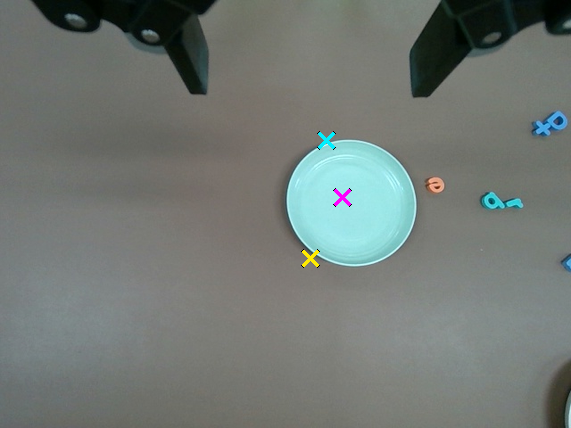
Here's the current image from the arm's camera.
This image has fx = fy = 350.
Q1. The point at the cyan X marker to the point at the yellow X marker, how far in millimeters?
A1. 196 mm

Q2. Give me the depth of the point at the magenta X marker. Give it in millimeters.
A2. 545 mm

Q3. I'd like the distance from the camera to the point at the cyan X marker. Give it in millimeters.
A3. 569 mm

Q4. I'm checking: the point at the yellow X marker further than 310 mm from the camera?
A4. yes

